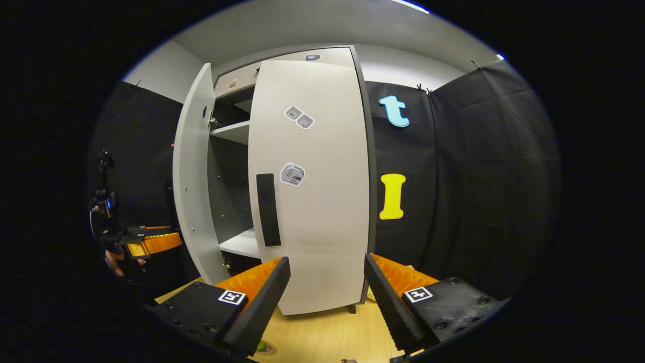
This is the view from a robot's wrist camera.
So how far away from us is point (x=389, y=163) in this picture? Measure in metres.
Estimated at 0.946 m.
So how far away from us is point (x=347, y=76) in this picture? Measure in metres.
Estimated at 0.347 m.
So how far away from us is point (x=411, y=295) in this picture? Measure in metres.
Estimated at 0.059 m.
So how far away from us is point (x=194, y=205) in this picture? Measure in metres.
Estimated at 0.366 m.
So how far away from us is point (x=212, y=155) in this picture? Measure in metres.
Estimated at 0.459 m.
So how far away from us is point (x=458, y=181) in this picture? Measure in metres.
Estimated at 0.724 m.
